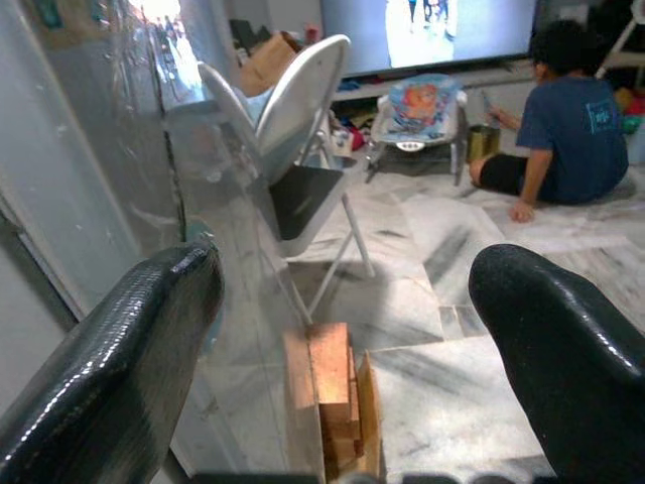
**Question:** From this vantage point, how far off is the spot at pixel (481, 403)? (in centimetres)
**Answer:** 93.4

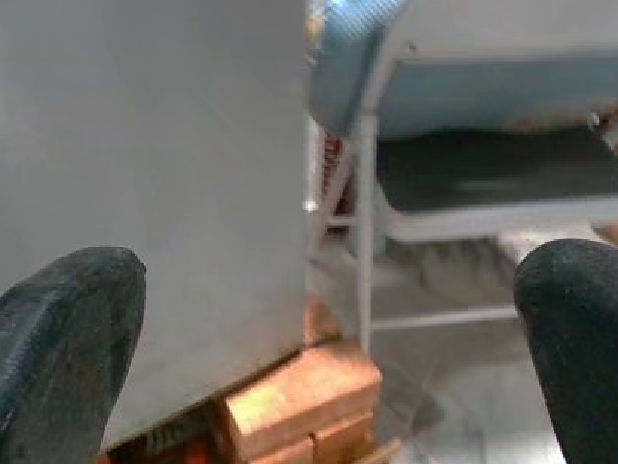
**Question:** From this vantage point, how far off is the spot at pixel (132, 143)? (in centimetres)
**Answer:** 50.0

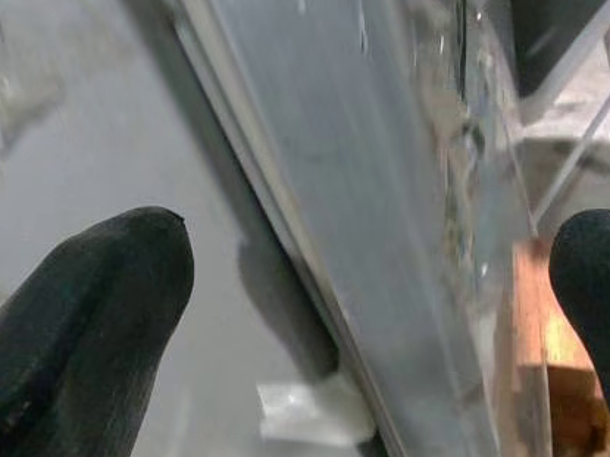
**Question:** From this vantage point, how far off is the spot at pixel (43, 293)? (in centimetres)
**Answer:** 7.3

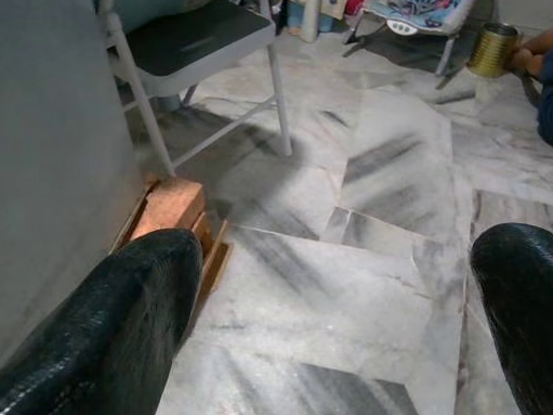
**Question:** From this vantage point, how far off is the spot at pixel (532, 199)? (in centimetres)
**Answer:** 123.2

